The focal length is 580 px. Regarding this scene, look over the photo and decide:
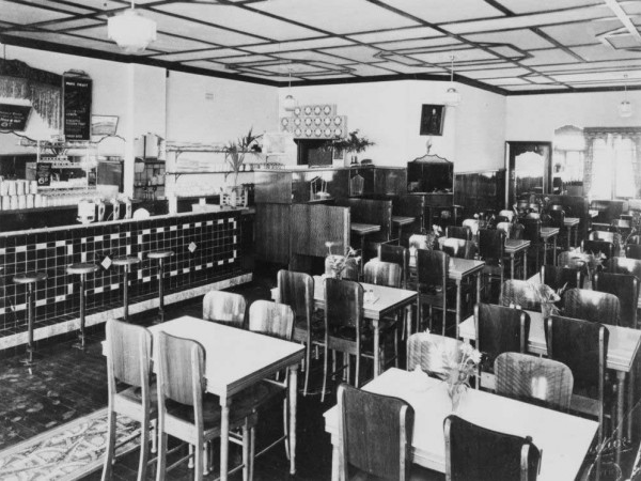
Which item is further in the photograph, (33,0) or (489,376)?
(33,0)

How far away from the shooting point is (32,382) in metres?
4.99

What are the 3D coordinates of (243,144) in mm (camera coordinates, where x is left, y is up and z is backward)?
(1490, 1839, -11100)

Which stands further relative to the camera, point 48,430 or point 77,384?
point 77,384

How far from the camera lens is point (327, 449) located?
13.1ft

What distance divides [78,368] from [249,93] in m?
7.95

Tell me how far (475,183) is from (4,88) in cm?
887

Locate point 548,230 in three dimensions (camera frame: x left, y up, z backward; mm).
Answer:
(-3750, 167, -9496)

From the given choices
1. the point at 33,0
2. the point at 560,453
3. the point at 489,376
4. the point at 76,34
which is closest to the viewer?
the point at 560,453

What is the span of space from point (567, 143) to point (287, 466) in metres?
11.8

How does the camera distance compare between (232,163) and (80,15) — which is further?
(232,163)

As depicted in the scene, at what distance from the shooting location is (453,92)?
866 centimetres

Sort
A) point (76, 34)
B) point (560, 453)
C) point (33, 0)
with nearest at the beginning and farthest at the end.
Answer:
point (560, 453) < point (33, 0) < point (76, 34)

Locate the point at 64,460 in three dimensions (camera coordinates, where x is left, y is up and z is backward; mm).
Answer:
(1650, -1415, -3721)

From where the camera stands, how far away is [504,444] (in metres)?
2.15

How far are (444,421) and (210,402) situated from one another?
5.39ft

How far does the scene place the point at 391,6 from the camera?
6.01 m

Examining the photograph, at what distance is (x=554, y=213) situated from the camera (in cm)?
1020

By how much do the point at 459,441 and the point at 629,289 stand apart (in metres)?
3.40

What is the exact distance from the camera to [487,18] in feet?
21.3

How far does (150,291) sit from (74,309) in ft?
3.63

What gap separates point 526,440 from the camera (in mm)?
2114

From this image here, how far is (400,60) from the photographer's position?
9.42 meters
